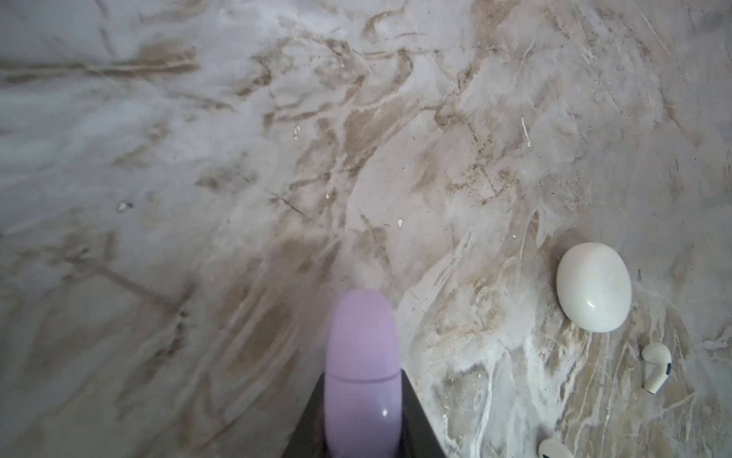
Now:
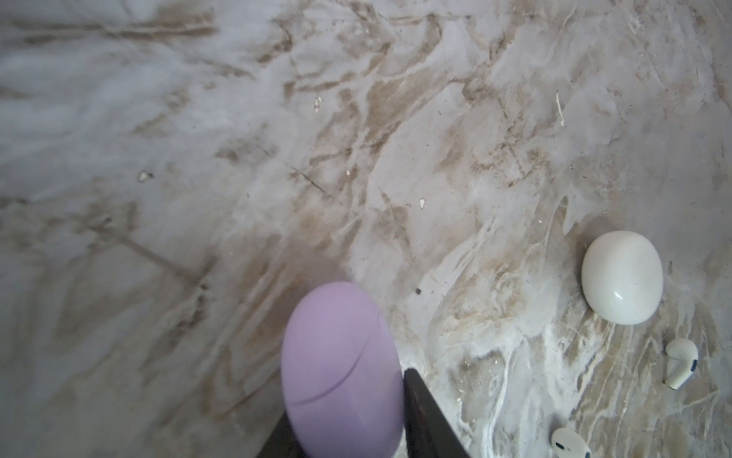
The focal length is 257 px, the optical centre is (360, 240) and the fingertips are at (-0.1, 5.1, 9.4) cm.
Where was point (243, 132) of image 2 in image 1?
[224, 161]
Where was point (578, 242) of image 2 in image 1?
[551, 254]
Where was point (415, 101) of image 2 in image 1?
[390, 128]
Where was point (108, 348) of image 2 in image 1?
[81, 382]
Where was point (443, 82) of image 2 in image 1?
[415, 109]
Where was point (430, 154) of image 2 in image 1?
[406, 176]
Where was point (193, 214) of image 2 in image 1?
[173, 241]
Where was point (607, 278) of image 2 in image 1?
[580, 288]
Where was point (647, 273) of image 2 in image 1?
[615, 281]
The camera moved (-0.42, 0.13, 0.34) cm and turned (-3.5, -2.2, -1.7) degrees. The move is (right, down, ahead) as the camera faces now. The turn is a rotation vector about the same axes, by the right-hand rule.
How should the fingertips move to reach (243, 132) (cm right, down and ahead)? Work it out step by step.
Match in image 1: (224, 161)
Lens distortion: small
Corrected for the turn = (224, 161) rotated by (3.5, 2.2, 1.7) degrees = (236, 141)
Parallax in y = 141 - 132 = 9 px, too small to triangulate
Depth by eye ≈ 9.3 cm
Right of the camera ≈ -4.2 cm
Down from the camera ≈ -3.7 cm
Offset = (right, down, depth) - fingertips = (-4.2, -3.7, 9.3) - (-0.1, 5.1, 9.4) = (-4.1, -8.8, -0.1) cm
Between the fingers? no
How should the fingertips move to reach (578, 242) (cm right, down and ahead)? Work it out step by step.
Match in image 1: (551, 254)
Lens distortion: small
Corrected for the turn = (551, 254) rotated by (3.5, 2.2, 1.7) degrees = (566, 244)
Parallax in x = 566 - 578 = -12 px
Pixels from centre = 566 - 360 = 206 px
Depth = (focal length × move right - pixels from centre × move ahead) / parallax = (257 × (-0.42) - 206 × 0.34) / (-12) = (-107.94 - 70.04) / (-12) = -177.98 / (-12) = 14.8 cm
Right of the camera = (x - centre x) × depth / focal length = (578 - 360) × 14.8 / 257 = 12.6 cm
Down from the camera = (y - centre y) × depth / focal length = (242 - 240) × 14.8 / 257 = 0.1 cm
Offset = (right, down, depth) - fingertips = (12.6, 0.1, 14.8) - (-0.1, 5.1, 9.4) = (12.7, -5.0, 5.4) cm
Between the fingers? no
